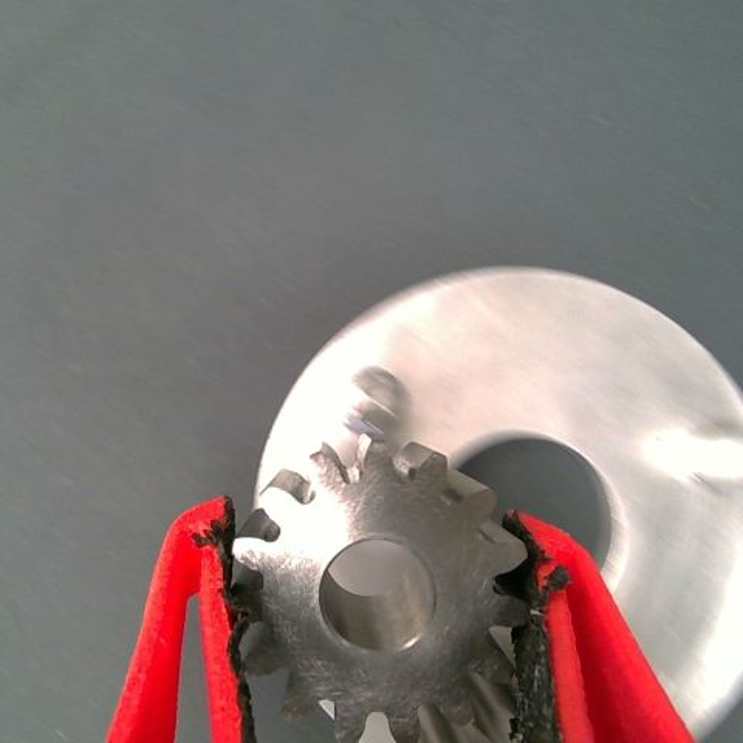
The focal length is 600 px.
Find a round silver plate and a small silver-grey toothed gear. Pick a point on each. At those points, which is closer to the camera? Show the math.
Round silver plate: pixel (502, 355), depth ≈ 15.2 cm
Small silver-grey toothed gear: pixel (401, 499), depth ≈ 7.9 cm
Depths: 7.9 < 15.2
Closer to the camera: small silver-grey toothed gear
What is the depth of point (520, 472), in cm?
15.6
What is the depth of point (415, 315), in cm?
15.3
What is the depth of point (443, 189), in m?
0.162
